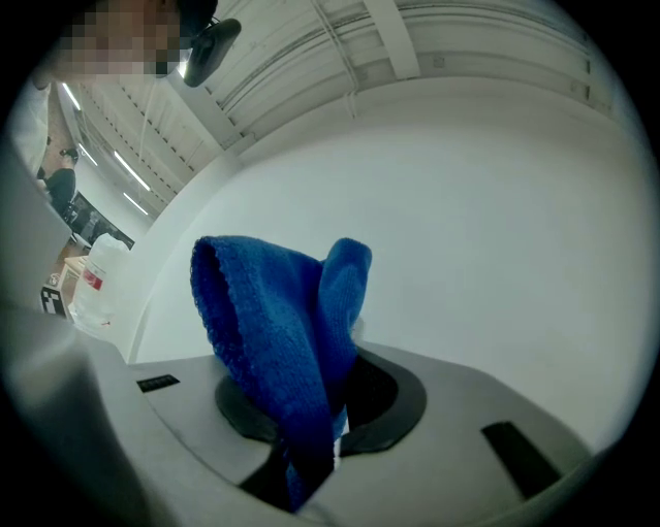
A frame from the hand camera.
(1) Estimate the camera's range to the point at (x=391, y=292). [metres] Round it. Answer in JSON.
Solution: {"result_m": 0.15}
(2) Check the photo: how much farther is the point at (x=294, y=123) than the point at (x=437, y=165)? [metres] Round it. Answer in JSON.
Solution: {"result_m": 0.76}
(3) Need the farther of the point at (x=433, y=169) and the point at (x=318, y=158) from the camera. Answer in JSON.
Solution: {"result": "point at (x=318, y=158)"}
